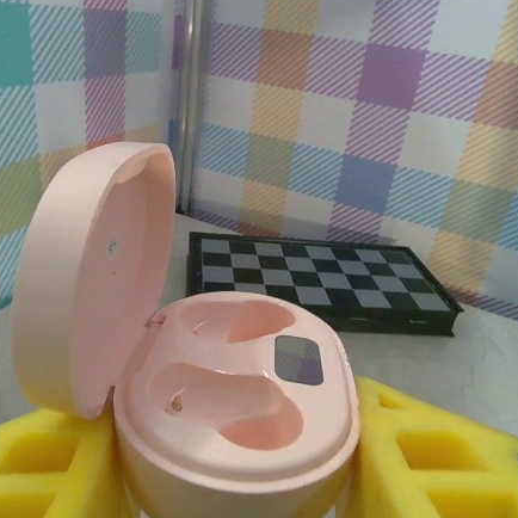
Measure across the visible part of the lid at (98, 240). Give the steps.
Physical span ≈ 3.9 cm
Opposite edges: (61, 409), (120, 143)
Apparent span = √((120 − 61)² + (409 − 143)²) = 272 px
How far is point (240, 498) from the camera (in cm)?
5.7
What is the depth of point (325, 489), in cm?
6.2
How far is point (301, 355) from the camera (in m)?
0.084
